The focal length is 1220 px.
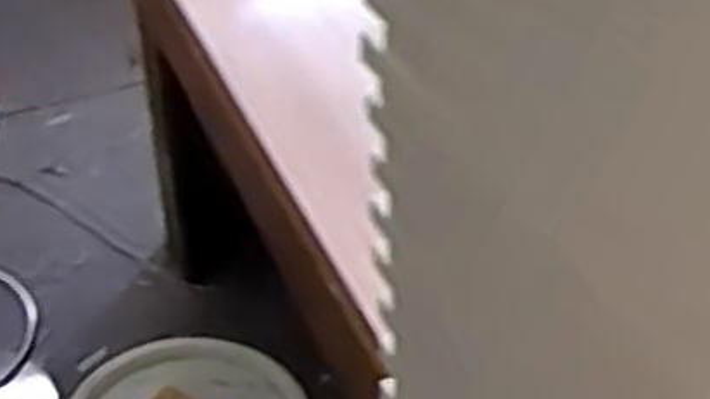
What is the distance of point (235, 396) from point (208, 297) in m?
0.78

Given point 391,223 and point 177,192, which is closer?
point 391,223

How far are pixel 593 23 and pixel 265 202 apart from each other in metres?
1.17

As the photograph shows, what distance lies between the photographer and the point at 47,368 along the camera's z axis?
6.307ft

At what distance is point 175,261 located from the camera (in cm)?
201.5

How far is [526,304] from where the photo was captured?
65.7 cm

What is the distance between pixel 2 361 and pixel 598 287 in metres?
1.52

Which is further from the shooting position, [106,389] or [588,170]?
[106,389]

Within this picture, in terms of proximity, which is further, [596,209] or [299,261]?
[299,261]

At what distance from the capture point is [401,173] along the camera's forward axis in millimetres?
616

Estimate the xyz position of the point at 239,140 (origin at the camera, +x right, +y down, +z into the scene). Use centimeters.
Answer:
(-15.4, -7.8, 161.9)

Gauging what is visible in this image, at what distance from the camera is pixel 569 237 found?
64.0 cm

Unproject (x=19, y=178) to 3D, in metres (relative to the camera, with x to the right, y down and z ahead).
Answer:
(-0.629, -0.040, 2.250)

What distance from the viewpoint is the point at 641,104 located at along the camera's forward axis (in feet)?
2.00

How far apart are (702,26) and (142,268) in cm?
162.6

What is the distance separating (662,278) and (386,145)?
161mm

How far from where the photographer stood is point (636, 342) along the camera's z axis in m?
0.65

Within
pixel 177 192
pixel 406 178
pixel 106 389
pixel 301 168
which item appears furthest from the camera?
pixel 177 192

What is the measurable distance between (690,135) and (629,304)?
3.69 inches

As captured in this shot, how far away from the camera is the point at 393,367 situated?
68.8 cm

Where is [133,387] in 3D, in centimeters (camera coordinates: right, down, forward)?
(-22.1, 18.9, 120.1)

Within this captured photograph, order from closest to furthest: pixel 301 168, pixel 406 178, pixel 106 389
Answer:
pixel 406 178 → pixel 106 389 → pixel 301 168

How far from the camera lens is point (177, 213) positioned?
6.308 ft
